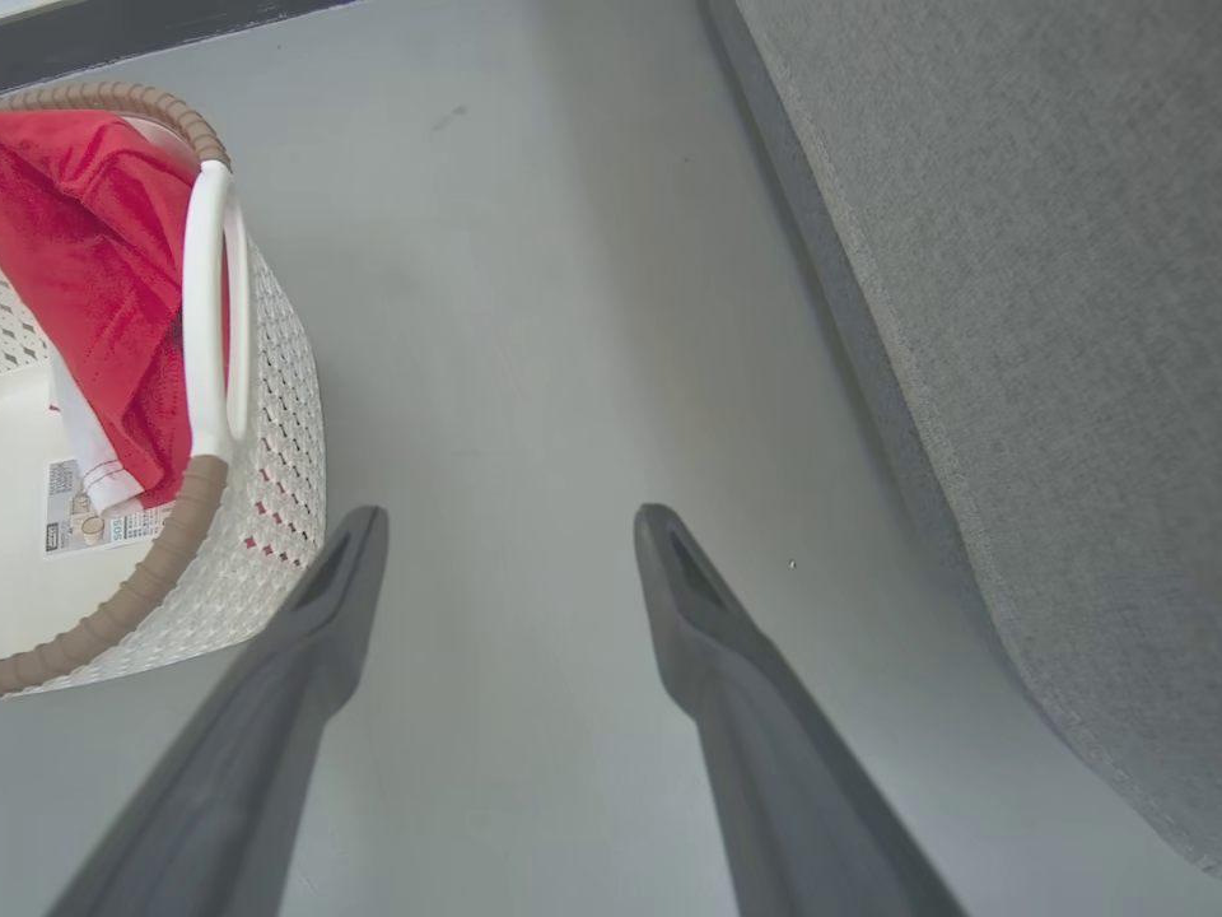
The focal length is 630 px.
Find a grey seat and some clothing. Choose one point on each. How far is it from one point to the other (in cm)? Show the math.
Grey seat: at (1092, 320), depth ≈ 13.1 cm
Clothing: at (87, 254), depth ≈ 22.1 cm
Gap across the image ≈ 28.6 cm
Depth gap = 22.1 − 13.1 = 9.0 cm
Straight-line distance = √(gap across the image² + depth gap²) = √(28.6² + 9.0²) = 30.0 cm
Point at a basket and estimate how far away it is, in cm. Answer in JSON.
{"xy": [276, 419], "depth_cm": 25.6}
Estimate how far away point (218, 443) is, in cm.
18.9
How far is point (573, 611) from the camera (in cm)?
31.6
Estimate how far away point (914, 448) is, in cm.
21.0
